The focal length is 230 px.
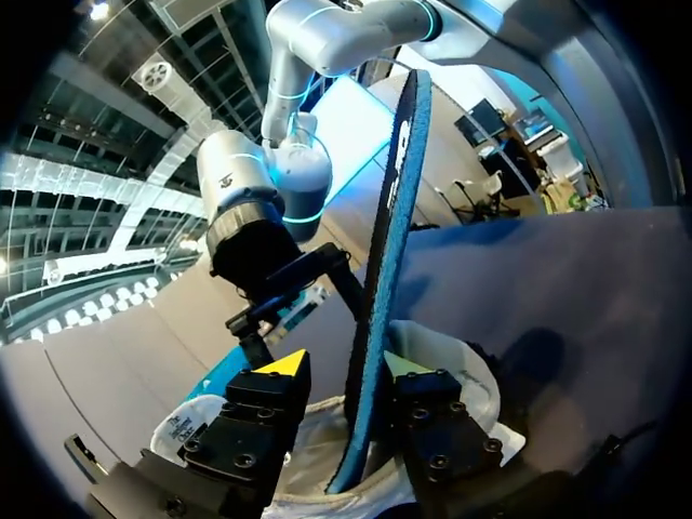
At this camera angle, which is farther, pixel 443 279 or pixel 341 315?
pixel 341 315

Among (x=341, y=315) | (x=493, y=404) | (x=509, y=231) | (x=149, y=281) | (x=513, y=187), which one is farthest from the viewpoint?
(x=149, y=281)

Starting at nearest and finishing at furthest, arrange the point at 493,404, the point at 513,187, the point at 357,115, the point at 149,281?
the point at 493,404
the point at 357,115
the point at 513,187
the point at 149,281

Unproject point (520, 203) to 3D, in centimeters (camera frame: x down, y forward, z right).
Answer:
(-61.2, 173.9, 177.2)

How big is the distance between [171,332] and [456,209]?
3.195 m

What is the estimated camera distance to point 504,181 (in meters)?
1.858

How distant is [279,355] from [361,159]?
1.492 metres

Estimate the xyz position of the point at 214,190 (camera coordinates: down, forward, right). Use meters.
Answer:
(-0.083, 0.219, -0.146)

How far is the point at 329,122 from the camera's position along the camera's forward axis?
1.594 meters

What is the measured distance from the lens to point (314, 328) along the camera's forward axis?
733mm

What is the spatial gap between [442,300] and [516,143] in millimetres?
2301

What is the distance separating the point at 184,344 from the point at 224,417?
8.485 feet

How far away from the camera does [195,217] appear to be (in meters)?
5.301

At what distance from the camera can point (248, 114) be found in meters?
4.579

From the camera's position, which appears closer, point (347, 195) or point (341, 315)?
point (341, 315)

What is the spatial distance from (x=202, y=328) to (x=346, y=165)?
2183 mm

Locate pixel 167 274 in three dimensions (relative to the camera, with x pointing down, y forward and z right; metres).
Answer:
(0.280, 5.271, -5.238)

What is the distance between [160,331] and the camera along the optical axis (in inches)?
69.34

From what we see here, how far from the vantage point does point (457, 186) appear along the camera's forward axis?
161.4 cm

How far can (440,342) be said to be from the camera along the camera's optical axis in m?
0.112

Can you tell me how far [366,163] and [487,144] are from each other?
1.407m

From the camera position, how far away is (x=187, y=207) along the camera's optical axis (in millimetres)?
5067

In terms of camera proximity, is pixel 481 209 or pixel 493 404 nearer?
pixel 493 404
